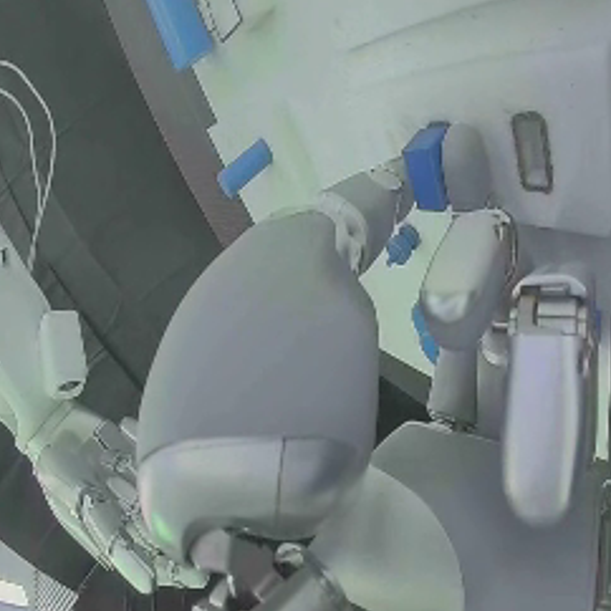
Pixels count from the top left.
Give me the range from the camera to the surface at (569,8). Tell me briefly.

Measured from the camera, the surface at (569,8) is 2.1 inches away.

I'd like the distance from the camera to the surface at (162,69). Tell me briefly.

From the viewpoint of this photo, the surface at (162,69) is 15.3 inches away.

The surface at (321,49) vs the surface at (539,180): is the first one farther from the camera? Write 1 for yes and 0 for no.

1

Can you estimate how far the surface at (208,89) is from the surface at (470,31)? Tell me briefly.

The distance from the surface at (470,31) to the surface at (208,89) is 10.4 inches.

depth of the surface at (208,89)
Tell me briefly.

The camera sees the surface at (208,89) at a depth of 11.3 inches.

